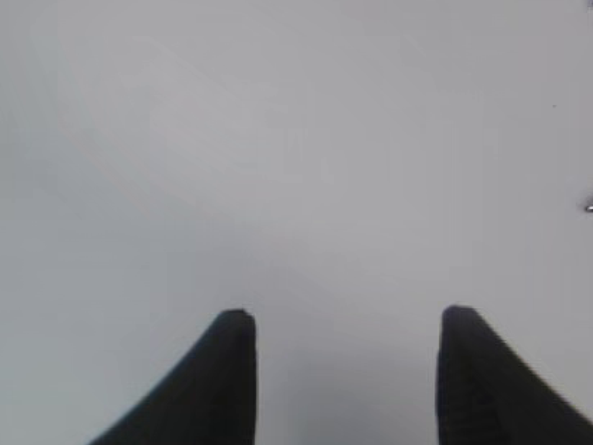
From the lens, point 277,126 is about 0.38 m away.
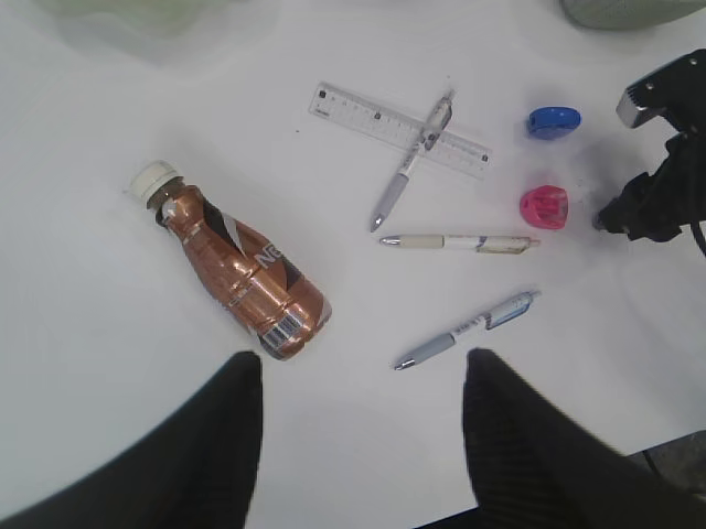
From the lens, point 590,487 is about 0.07 m away.
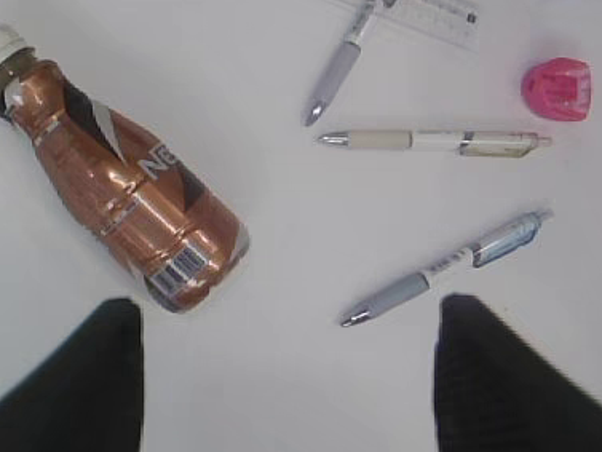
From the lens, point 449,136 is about 0.46 m away.
